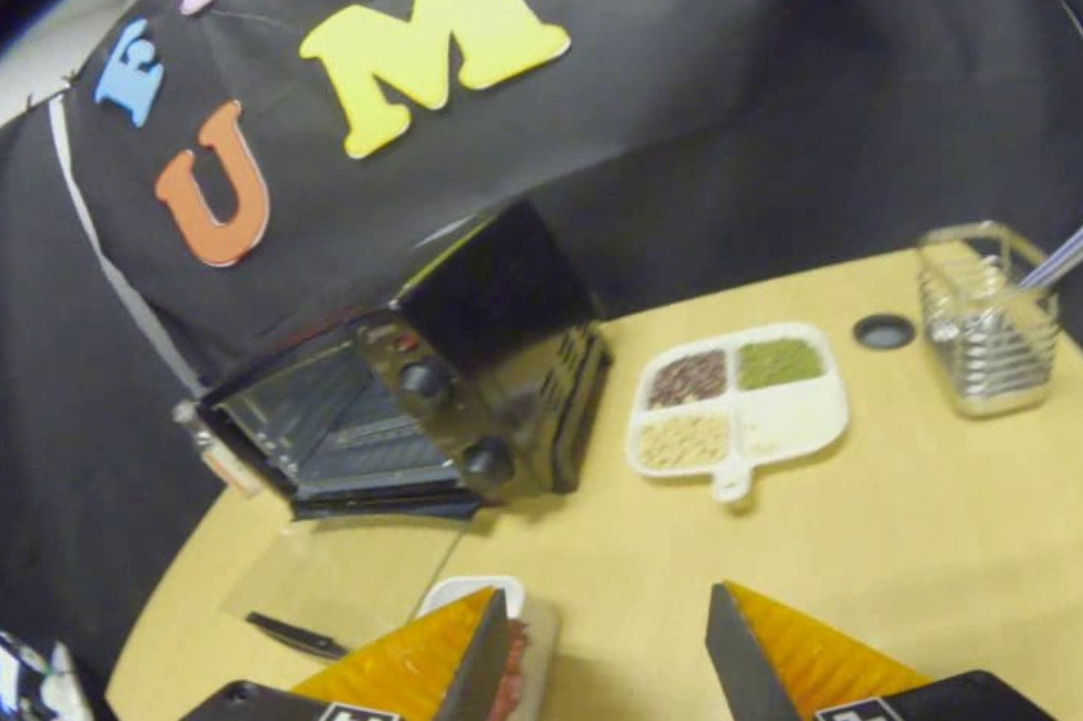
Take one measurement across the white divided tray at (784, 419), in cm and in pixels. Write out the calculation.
Physical size ≈ 16.0 cm
Edges: (627, 443), (843, 389)
Apparent size = sqrt((843 - 627)^2 + (443 - 389)^2) = 223 px
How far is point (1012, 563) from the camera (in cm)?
17.3
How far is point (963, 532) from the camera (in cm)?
20.4
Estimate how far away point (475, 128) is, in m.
0.529
